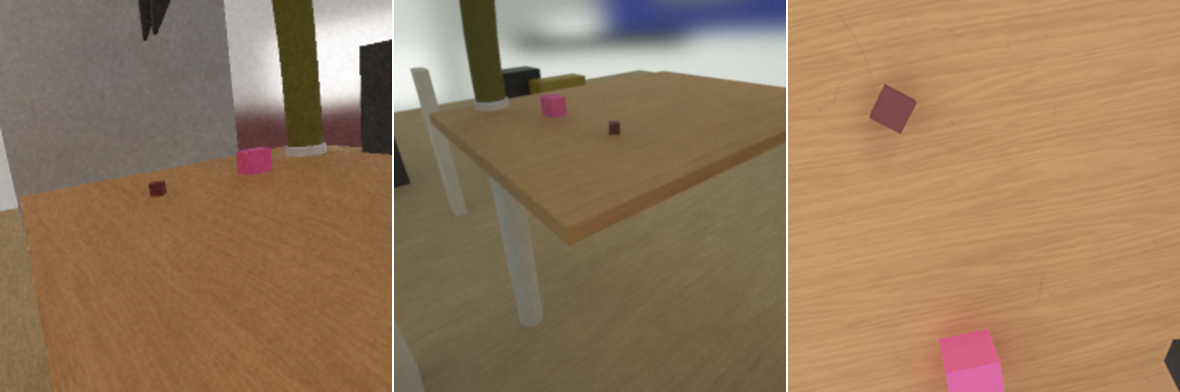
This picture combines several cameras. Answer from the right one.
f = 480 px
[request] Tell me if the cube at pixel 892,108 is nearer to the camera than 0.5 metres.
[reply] Yes
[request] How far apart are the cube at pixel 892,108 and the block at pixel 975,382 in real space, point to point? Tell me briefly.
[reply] 0.189 metres or so.
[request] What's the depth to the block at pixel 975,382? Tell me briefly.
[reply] 0.326 metres or so.
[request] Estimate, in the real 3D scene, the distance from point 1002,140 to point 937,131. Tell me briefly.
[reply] approx 0.044 metres
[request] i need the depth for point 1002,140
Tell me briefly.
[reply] About 0.329 metres from the camera.
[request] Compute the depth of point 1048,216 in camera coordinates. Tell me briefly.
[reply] 0.350 metres from the camera.
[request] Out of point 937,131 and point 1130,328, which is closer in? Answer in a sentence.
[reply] That would be point 937,131.
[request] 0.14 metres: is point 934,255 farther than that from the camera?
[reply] Yes
